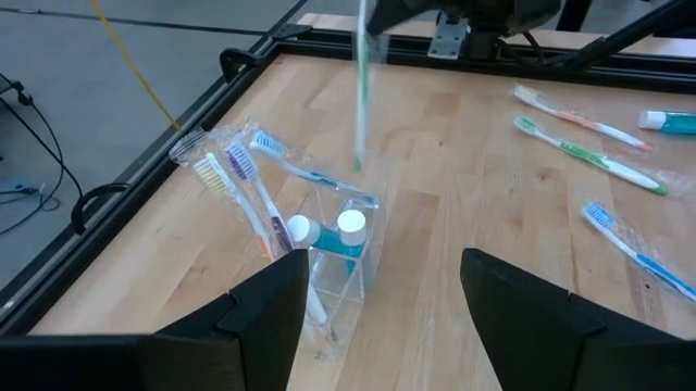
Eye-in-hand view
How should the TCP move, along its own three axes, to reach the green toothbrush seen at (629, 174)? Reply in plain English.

In the gripper frame, the offset from the fingertips to the green toothbrush seen at (629, 174) is 31.1 cm right, 5.5 cm down and 29.3 cm forward.

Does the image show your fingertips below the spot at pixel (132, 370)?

No.

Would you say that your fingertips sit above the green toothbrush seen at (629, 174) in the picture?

No.

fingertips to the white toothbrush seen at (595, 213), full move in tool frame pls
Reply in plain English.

The TCP reaches the white toothbrush seen at (595, 213) after a tool-frame translation of 24.5 cm right, 8.4 cm down and 24.3 cm forward.

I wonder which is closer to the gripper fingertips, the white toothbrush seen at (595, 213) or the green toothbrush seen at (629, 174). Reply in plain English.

Considering the white toothbrush seen at (595, 213) and the green toothbrush seen at (629, 174), the one nearest the gripper tips turns out to be the white toothbrush.

